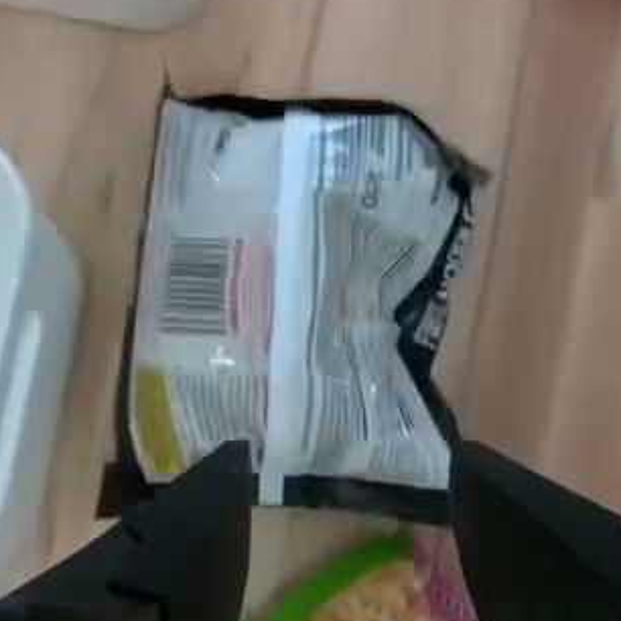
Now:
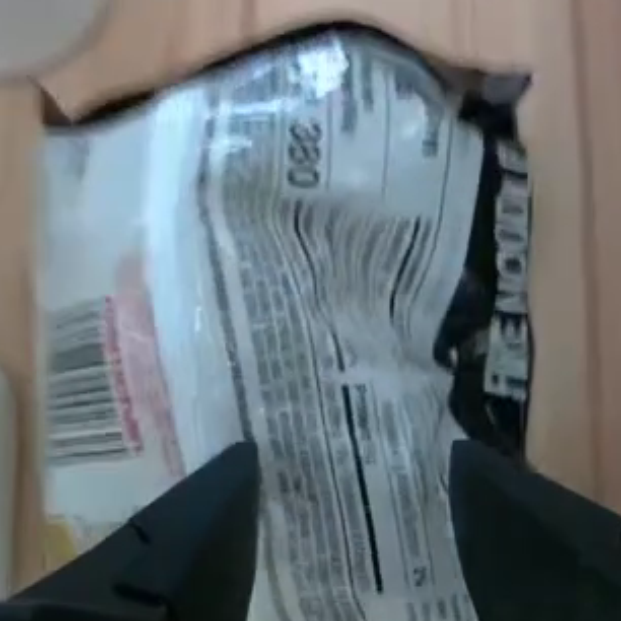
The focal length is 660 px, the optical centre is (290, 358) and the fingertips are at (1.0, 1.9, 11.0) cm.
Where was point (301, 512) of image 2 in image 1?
[331, 387]
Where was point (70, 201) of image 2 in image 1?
[209, 165]
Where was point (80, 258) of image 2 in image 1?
[216, 206]
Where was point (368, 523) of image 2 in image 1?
[361, 401]
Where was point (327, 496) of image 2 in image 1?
[343, 385]
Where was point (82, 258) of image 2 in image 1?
[218, 207]
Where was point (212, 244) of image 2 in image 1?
[316, 233]
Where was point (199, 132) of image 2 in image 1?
[316, 155]
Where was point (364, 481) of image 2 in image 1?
[359, 380]
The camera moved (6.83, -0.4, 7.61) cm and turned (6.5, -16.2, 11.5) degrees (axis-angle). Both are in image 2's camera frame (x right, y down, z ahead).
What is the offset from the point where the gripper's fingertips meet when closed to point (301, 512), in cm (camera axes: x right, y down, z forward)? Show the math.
In image 1: (331, 387)
Lens distortion: small
With the camera's turn undone = (331, 387) rotated by (-6.5, 16.2, -11.5) degrees = (541, 438)
Parallax in x = 541 - 301 = 240 px
Pixels from centre = 541 - 290 = 251 px
Depth = (focal length × move right - pixels from centre × move ahead) / parallax = (660 × 6.83 - 251 × 7.61) / 240 = (4507.8 - 1910.11) / 240 = 2597.69 / 240 = 10.8 cm
Right of the camera = (x - centre x) × depth / focal length = (301 - 290) × 10.8 / 660 = 0.2 cm
Down from the camera = (y - centre y) × depth / focal length = (512 - 358) × 10.8 / 660 = 2.5 cm
From the fingertips = (right, down, depth) - fingertips = (0.2, 2.5, 10.8) - (1.0, 1.9, 11.0) = (-0.8, 0.6, -0.2) cm
Between the fingers? yes
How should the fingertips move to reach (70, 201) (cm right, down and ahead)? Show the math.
In image 1: (209, 165)
Lens distortion: small
With the camera's turn undone = (209, 165) rotated by (-6.5, 16.2, -11.5) degrees = (367, 245)
Parallax in x = 367 - 70 = 297 px
Pixels from centre = 367 - 290 = 77 px
Depth = (focal length × move right - pixels from centre × move ahead) / parallax = (660 × 6.83 - 77 × 7.61) / 297 = (4507.8 - 585.97) / 297 = 3921.83 / 297 = 13.2 cm
Right of the camera = (x - centre x) × depth / focal length = (70 - 290) × 13.2 / 660 = -4.4 cm
Down from the camera = (y - centre y) × depth / focal length = (201 - 358) × 13.2 / 660 = -3.1 cm
From the fingertips = (right, down, depth) - fingertips = (-4.4, -3.1, 13.2) - (1.0, 1.9, 11.0) = (-5.4, -5.0, 2.2) cm
Between the fingers? no
